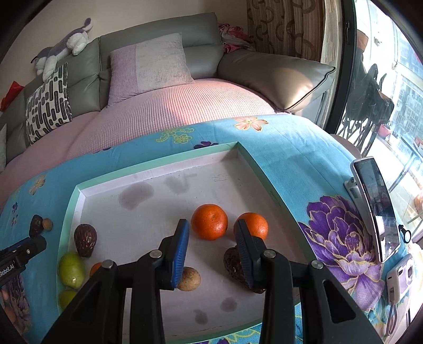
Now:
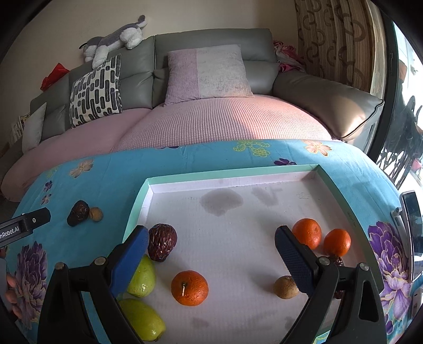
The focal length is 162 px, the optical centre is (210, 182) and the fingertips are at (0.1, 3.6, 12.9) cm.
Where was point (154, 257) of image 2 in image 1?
[80, 253]
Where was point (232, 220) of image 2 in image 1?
[142, 213]
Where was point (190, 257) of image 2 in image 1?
[108, 251]
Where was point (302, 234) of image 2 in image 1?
[199, 222]
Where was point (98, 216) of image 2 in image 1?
[48, 226]
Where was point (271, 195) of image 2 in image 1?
[183, 182]
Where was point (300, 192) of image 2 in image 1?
[217, 174]
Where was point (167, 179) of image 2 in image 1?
[92, 182]
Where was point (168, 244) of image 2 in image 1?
[87, 241]
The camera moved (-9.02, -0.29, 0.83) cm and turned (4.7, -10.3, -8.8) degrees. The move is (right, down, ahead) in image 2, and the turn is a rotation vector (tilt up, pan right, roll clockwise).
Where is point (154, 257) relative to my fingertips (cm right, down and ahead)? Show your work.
In image 1: (80, 253)
Lens distortion: too large to triangulate
Depth ≈ 15.6 cm
Right of the camera ≈ -6.1 cm
Down from the camera ≈ 8.2 cm
From the fingertips = (right, down, depth) − fingertips = (-6.1, 8.2, 15.6) − (0.1, 3.6, 12.9) = (-6.2, 4.6, 2.7) cm
Between the fingers? no
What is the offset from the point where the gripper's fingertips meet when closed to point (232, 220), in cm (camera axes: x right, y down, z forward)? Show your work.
In image 1: (142, 213)
Lens distortion: too large to triangulate
Depth ≈ 20.6 cm
Right of the camera ≈ 2.8 cm
Down from the camera ≈ 5.0 cm
From the fingertips = (right, down, depth) − fingertips = (2.8, 5.0, 20.6) − (0.1, 3.6, 12.9) = (2.7, 1.4, 7.7) cm
Between the fingers? no
